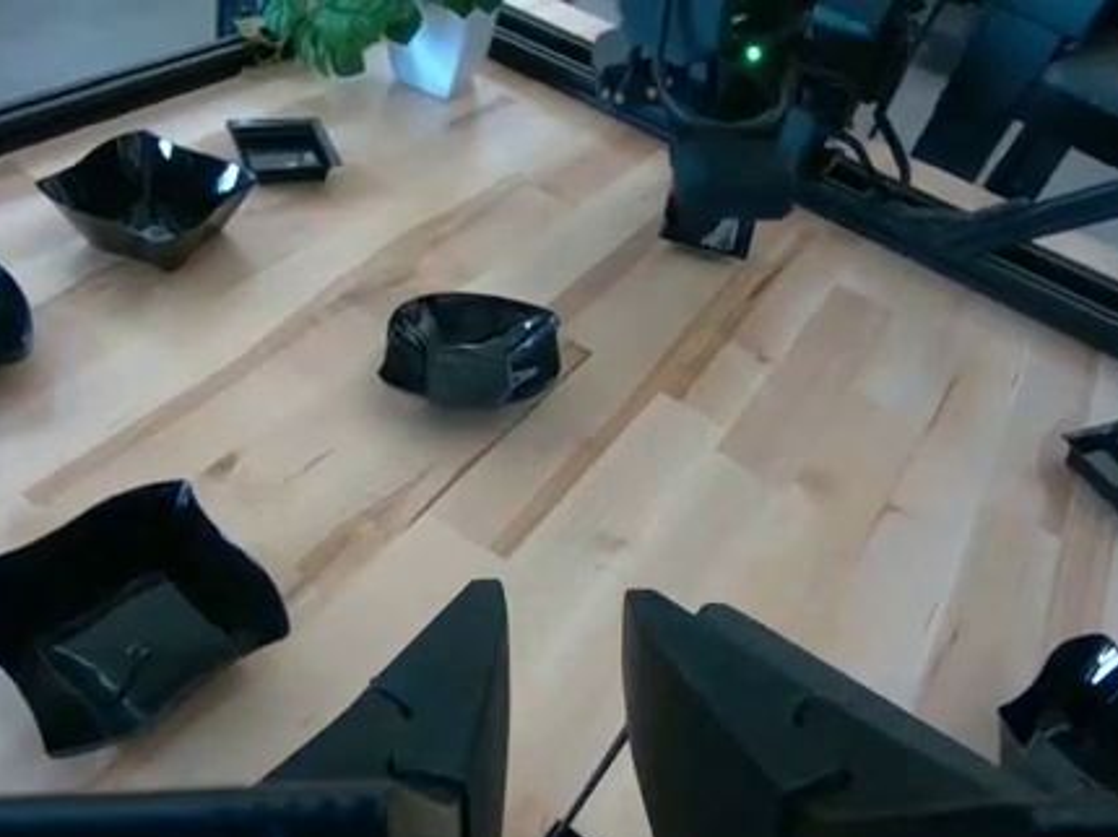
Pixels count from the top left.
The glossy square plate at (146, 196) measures 3.5 inches across.
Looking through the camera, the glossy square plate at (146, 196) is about 19.2 inches away.
